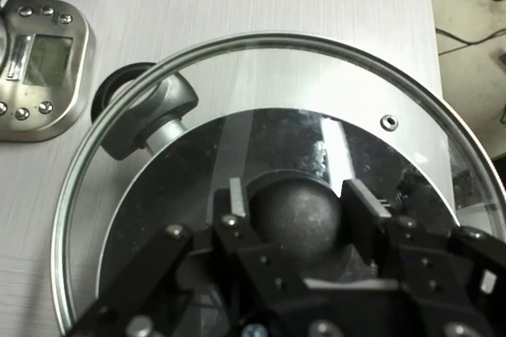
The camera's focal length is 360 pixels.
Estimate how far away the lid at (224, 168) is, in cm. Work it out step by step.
True size ≈ 24.5 cm
Edges: (59, 200), (464, 124)
Size in the image = √((464 - 59)² + (200 - 124)²) = 412 px
Distance = focal length · true size / size in the image = 360 · 24.5 / 412 = 21.4 cm
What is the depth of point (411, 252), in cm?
10.2
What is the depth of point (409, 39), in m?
0.425
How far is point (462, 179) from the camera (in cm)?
21.6
